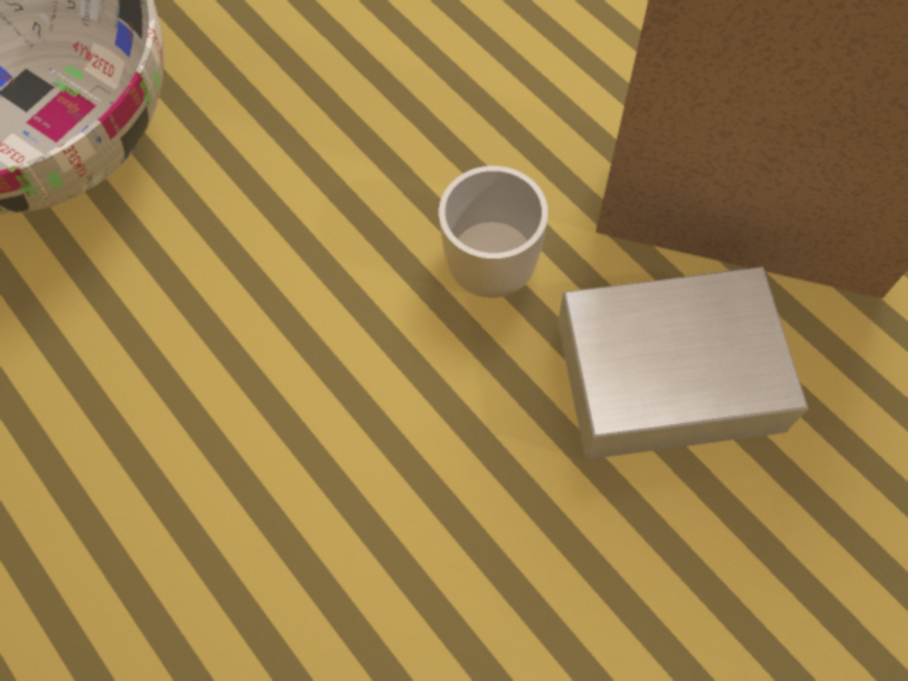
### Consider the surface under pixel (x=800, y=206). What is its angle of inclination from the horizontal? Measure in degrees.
About 90 degrees

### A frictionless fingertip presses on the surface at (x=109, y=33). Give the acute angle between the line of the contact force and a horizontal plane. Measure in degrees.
About 39 degrees

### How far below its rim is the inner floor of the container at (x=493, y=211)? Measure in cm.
About 3 cm

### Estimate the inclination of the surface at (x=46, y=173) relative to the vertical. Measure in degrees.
About 5 degrees

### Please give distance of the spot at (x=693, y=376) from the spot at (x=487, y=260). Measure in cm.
About 8 cm

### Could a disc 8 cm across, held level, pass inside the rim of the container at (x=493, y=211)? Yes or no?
No

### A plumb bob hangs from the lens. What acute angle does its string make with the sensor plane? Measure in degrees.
About 65 degrees

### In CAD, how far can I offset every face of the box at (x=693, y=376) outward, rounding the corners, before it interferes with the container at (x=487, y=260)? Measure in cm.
About 2 cm

